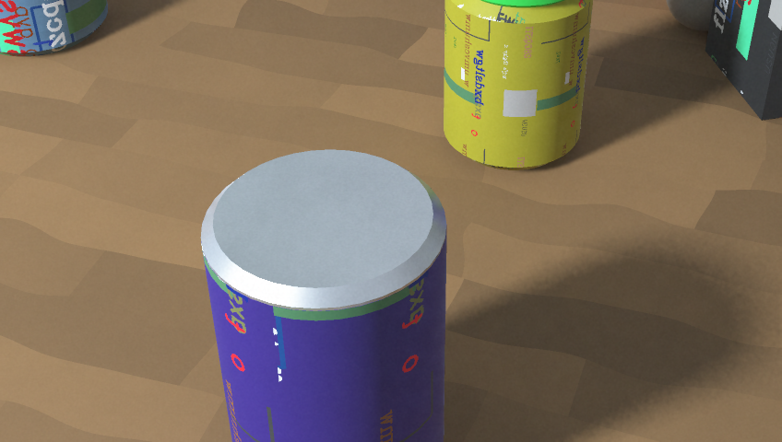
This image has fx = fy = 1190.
Prompt: does point (691, 425) sit closer to the lens than point (385, 195) does
Return JSON.
Response: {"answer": false}

Prompt: How far from the can at (329, 300) is point (390, 276) in centimeters? Return JSON.
Response: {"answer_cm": 1.9}

Prompt: Which is the more faraway one, point (512, 157) or point (377, 247)? Return JSON.
Response: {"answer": "point (512, 157)"}

